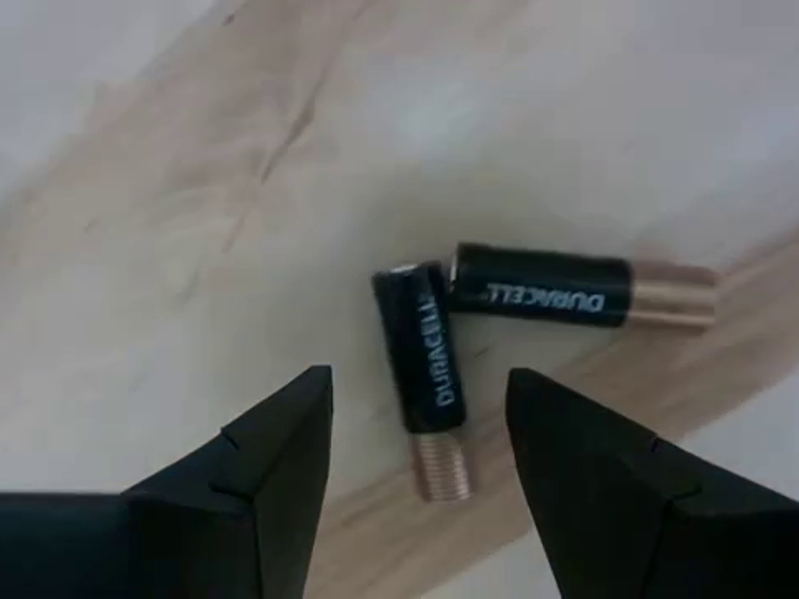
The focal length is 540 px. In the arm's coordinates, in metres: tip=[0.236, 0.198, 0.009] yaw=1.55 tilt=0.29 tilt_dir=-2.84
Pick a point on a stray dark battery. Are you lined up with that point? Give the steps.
Stray dark battery: pixel (410, 285)
Spot straight below the gripper: (422, 399)
Error right in the image ≈ -0.002 m
Error up in the image ≈ 0.023 m
Image right, in the arm's axes = (cos(yaw), sin(yaw)) = (cos(1.55), sin(1.55)) = (0.021, 1.000)
Image up, in the arm's axes = (-sin(yaw), cos(yaw)) = (-1.000, 0.021)
Move = error right × image right + error up × image up = -0.002 × (0.021, 1.000) + 0.023 × (-1.000, 0.021) = (-0.023, -0.002) m
New position = tip + move = (0.236, 0.198) + (-0.023, -0.002) = (0.213, 0.196) m
Distance to move = √((-0.023)² + (-0.002)²) = 0.023 m
Lined up (within 0.02 m)? 0.023 ≥ 0.02, so no
